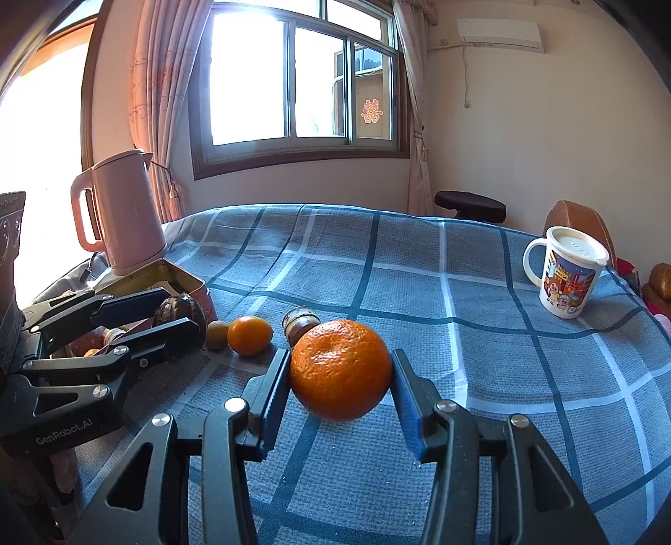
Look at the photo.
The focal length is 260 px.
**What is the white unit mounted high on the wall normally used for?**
Cooling or heating the room

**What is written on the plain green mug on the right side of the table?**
The mug isn't plain green; it is white with a colourful picture on its side.

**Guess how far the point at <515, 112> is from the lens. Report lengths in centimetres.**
About 142.0 centimeters.

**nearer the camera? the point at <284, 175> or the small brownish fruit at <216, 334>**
The small brownish fruit at <216, 334>.

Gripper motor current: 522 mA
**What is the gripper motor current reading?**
522 mA

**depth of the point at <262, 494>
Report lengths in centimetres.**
About 11.3 centimeters.

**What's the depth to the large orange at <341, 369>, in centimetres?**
About 9.6 centimeters.

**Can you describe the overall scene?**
A gripper holds a round orange fruit above a table covered with a blue checked cloth. A pink kettle and a box of assorted small items sit on the left, and a mug stands on the right. Behind the table, bright light comes through a window with pale pink curtains.

